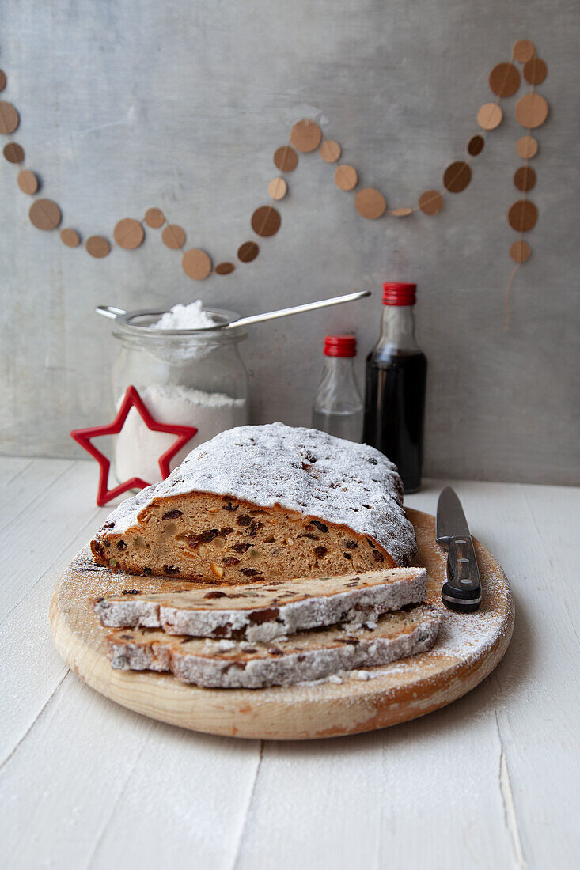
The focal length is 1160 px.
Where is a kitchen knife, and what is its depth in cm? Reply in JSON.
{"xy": [457, 555], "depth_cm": 66.1}
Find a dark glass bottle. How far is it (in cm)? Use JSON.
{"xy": [397, 386], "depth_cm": 81.0}
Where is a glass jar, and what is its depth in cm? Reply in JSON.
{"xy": [174, 390], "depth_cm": 79.7}
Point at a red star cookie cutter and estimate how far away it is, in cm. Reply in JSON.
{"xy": [115, 429], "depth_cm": 80.4}
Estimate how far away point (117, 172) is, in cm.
84.5
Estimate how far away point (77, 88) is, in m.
0.833
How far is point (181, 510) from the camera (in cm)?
66.0
